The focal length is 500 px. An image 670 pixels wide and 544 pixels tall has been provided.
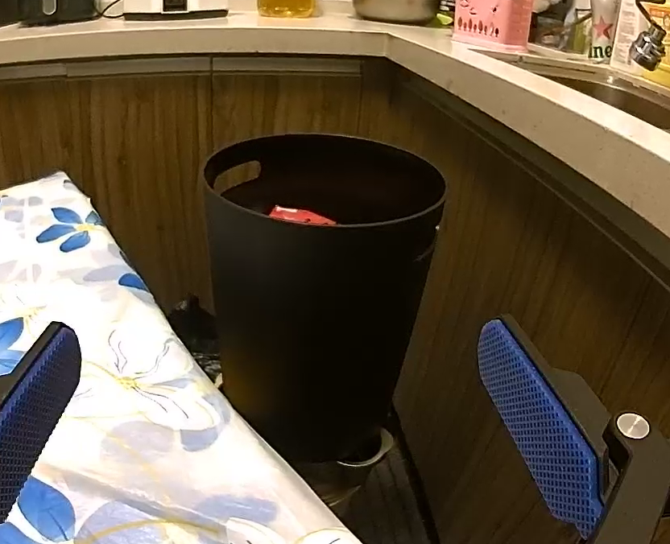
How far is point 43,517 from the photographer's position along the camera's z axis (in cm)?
20.1

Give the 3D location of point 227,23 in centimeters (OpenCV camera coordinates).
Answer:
(-20.3, -47.8, 84.4)

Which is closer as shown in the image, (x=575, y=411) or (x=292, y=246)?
(x=575, y=411)

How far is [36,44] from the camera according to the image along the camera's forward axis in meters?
0.73

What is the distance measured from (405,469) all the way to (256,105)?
0.80m

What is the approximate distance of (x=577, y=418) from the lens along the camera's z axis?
0.08m

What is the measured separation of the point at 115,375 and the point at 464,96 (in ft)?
1.66

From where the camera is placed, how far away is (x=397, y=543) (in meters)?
0.81

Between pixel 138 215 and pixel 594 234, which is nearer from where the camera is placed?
pixel 594 234

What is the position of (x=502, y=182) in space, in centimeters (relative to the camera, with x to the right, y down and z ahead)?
(20.3, -10.2, 56.0)

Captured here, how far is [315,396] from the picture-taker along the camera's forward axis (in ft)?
1.48

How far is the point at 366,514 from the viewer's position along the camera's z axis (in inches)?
33.96

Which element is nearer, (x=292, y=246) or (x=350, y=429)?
(x=292, y=246)

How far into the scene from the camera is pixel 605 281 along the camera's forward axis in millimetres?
390

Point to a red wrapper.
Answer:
(303, 214)

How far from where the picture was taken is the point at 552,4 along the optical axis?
1.03m

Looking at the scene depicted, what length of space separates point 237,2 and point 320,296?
1.18 meters

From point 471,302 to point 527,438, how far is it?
58.8 cm
